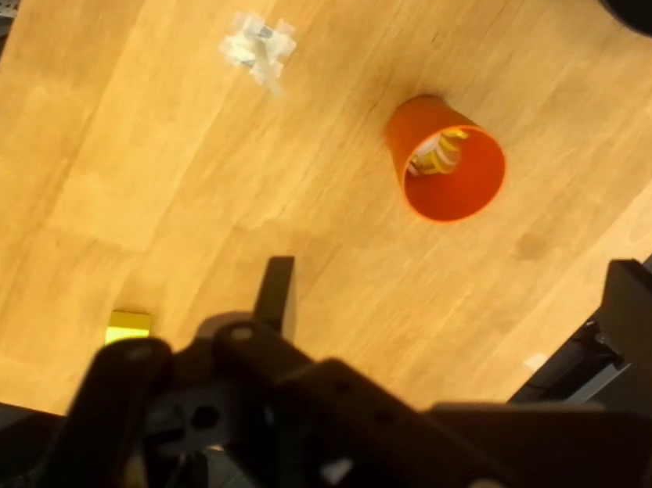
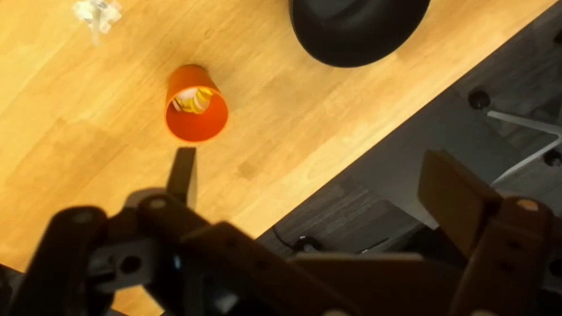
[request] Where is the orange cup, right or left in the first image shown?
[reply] right
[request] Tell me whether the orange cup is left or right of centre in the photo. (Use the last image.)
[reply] left
